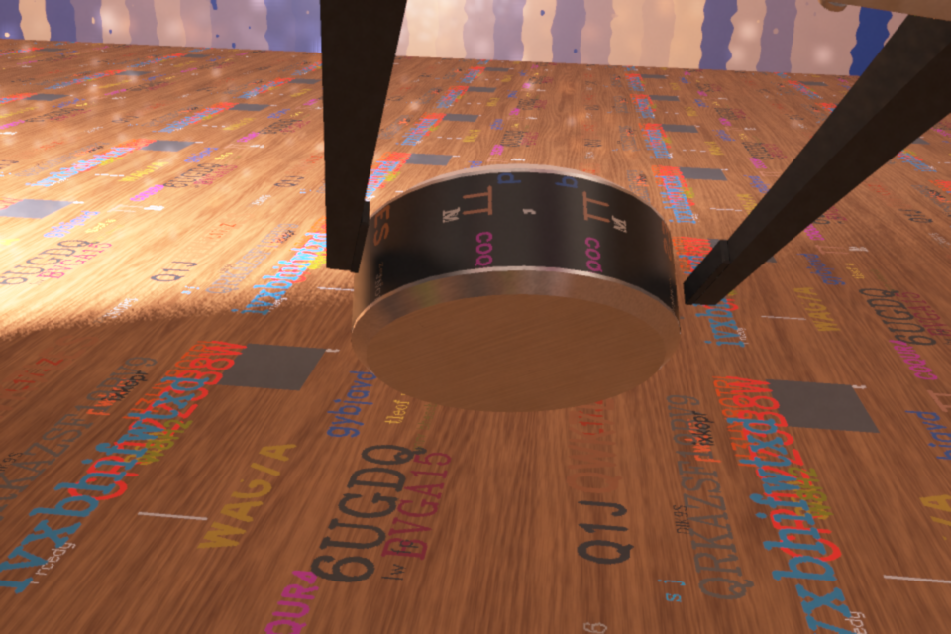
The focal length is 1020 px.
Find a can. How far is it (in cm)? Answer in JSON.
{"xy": [515, 290], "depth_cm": 22.9}
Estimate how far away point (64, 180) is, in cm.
105.5
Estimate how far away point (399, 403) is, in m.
0.572
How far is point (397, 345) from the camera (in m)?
0.255
